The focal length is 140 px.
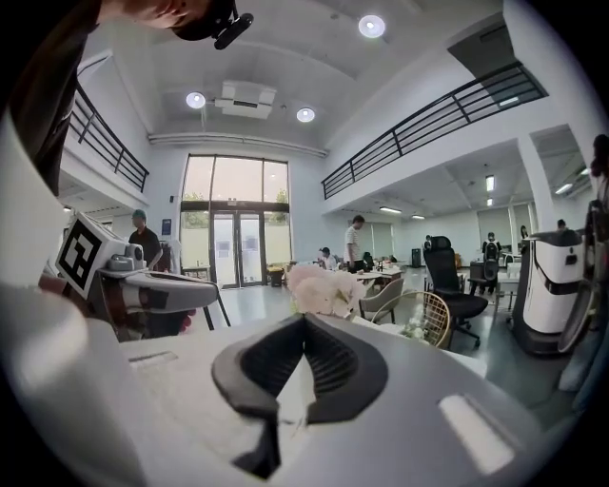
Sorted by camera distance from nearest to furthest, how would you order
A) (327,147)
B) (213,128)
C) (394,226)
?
(213,128) → (327,147) → (394,226)

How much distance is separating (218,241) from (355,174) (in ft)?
15.131

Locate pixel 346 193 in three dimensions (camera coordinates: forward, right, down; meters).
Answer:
(3.990, 1.202, -1.449)

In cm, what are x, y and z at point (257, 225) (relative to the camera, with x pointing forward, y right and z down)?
(466.7, -162.5, -57.6)

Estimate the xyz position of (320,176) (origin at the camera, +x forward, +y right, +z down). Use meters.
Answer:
(5.239, 0.558, -2.577)

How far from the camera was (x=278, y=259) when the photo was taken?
4.859m

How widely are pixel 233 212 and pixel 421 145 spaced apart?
5.231m

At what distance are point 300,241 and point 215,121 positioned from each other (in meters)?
5.047

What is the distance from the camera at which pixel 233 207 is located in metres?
4.269

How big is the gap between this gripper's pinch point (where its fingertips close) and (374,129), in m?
4.478

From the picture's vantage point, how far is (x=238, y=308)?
9.242ft

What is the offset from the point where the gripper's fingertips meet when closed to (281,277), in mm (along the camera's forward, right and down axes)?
(4556, -810, 1089)

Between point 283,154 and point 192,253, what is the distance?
4.521m

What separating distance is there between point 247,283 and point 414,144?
580.2 centimetres

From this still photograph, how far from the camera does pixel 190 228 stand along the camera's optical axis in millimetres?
3706

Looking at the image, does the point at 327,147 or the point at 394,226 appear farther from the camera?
the point at 394,226

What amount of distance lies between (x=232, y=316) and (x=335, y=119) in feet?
20.776

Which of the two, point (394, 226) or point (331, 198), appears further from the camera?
point (394, 226)

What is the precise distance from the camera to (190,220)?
3710 millimetres

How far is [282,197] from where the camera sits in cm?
491.1

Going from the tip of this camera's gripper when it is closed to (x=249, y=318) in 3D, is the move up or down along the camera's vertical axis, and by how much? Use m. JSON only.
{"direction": "down", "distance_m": 1.371}

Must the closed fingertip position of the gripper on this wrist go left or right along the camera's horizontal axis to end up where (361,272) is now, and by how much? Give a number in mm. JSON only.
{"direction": "right", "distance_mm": 868}

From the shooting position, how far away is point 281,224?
4.937 m

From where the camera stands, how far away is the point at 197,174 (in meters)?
3.768

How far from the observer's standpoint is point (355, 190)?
12.008 ft

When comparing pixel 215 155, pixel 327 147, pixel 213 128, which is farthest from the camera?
pixel 327 147

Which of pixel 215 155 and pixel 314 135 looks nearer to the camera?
pixel 215 155
